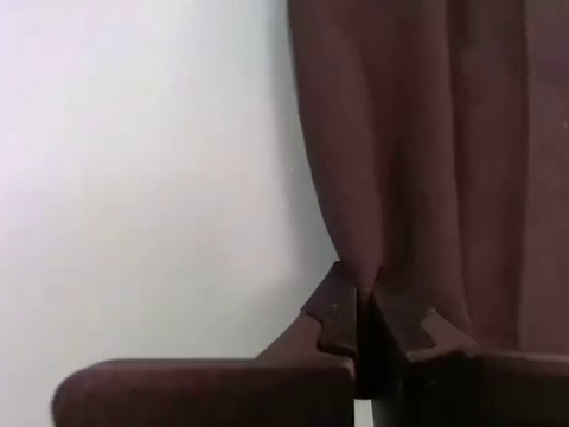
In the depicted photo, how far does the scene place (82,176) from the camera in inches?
4.90

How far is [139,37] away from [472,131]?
0.402 feet

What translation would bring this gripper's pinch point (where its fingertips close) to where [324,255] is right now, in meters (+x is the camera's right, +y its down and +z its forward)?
(-0.007, -0.005, 0.017)

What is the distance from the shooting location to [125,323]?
0.384 feet

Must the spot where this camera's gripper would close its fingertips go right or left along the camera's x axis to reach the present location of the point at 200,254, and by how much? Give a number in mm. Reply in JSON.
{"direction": "left", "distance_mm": 46}

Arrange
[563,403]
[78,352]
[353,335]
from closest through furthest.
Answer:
1. [563,403]
2. [353,335]
3. [78,352]

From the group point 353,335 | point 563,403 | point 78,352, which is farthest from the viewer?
point 78,352

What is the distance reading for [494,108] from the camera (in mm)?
138

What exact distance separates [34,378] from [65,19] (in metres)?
0.113

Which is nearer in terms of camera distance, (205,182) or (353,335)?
(353,335)

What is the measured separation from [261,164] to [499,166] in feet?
0.286

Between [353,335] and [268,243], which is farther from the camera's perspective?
[268,243]

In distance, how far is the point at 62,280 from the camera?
11.8 centimetres

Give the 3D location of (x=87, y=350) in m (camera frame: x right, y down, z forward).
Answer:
(-0.057, 0.040, 0.115)

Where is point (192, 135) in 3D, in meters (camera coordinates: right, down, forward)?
(-0.030, -0.026, 0.130)

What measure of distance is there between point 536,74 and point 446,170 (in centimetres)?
5.8

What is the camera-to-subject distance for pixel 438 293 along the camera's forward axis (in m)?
0.120

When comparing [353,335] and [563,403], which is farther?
[353,335]

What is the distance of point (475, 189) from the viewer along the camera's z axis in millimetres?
133

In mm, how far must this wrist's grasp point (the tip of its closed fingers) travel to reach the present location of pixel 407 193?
37

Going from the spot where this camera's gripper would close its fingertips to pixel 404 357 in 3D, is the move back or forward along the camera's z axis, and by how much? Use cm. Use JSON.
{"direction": "back", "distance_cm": 5.0}

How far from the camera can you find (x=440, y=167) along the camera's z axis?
0.420 feet

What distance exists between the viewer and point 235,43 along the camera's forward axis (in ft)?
0.450

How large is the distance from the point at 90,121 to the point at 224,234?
0.056 meters

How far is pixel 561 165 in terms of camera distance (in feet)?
0.447

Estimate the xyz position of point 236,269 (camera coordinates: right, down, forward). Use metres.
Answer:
(-0.015, 0.018, 0.122)
